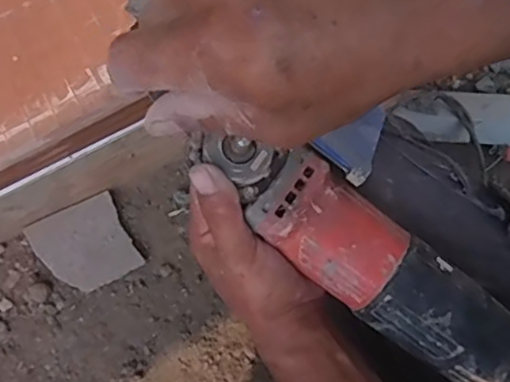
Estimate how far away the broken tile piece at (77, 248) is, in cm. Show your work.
Opposite edges: (34, 254), (117, 211)
Actual span ≈ 11.5 cm
Span in the image = sqrt((117 - 34)^2 + (254 - 211)^2) = 93 px
Focal length ≈ 600 px
Depth = focal length * actual span / span in the image = 600 * 11.5 / 93 = 74.2 cm
